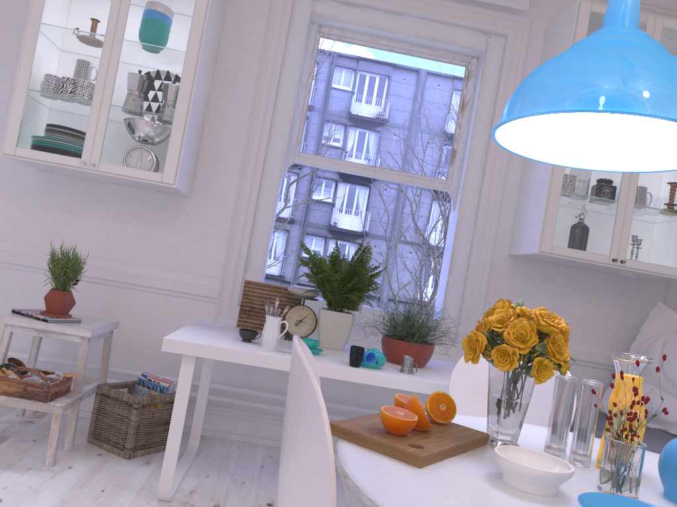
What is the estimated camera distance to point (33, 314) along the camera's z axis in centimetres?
259

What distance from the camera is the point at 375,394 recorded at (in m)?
3.23

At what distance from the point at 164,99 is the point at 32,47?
25.9 inches

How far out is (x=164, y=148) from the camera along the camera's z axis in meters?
2.79

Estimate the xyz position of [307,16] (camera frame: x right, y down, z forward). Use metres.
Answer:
(-0.17, -1.33, 3.29)

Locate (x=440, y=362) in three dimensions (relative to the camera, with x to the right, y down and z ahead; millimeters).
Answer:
(503, 539, 2887)

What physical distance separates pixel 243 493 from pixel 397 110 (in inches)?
87.3

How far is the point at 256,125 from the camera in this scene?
10.5 ft

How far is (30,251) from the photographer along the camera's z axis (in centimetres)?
311

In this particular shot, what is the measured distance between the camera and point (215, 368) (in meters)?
3.17

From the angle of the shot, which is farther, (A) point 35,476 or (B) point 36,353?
(B) point 36,353

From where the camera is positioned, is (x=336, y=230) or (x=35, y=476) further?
(x=336, y=230)

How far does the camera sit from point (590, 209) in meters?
2.94

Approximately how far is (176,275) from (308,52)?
1.48 m

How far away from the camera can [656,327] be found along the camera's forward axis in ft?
10.3

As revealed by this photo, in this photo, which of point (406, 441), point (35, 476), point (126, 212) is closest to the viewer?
point (406, 441)

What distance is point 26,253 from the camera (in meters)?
3.11

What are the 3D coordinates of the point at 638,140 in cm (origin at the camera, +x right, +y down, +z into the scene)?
(88, -33, 172)

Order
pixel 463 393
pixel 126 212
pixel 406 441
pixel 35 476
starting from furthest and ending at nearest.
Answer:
pixel 126 212 > pixel 35 476 > pixel 463 393 > pixel 406 441

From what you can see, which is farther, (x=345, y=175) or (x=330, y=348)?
(x=345, y=175)

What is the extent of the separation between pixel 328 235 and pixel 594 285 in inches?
143

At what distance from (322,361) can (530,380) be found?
3.45 ft

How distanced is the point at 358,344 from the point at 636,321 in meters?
1.60
